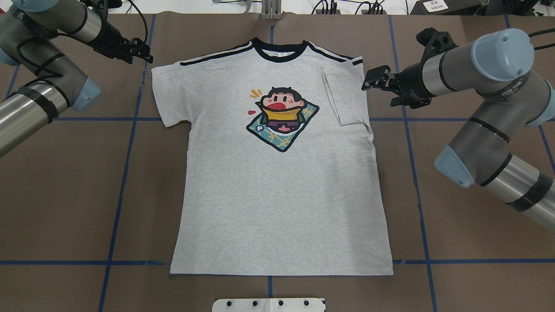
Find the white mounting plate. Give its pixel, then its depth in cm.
(296, 304), 71.1 cm
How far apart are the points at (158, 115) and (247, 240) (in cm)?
45.2
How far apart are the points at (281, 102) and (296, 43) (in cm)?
22.7
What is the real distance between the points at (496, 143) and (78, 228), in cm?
95.1
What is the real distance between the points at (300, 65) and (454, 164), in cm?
58.4
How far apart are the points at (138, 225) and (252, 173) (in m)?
0.324
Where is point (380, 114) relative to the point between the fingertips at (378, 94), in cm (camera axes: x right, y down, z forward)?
6.1, 2.6, 16.1
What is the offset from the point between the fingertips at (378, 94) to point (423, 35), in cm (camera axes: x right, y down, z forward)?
4.2, -8.8, -14.6
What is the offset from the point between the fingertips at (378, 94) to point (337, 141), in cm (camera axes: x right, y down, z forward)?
-7.6, 10.9, 12.7
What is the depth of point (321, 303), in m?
0.718
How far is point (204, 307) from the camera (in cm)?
71.7
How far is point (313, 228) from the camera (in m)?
0.784
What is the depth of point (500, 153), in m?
0.515
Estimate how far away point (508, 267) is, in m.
0.763
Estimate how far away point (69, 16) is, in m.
0.631
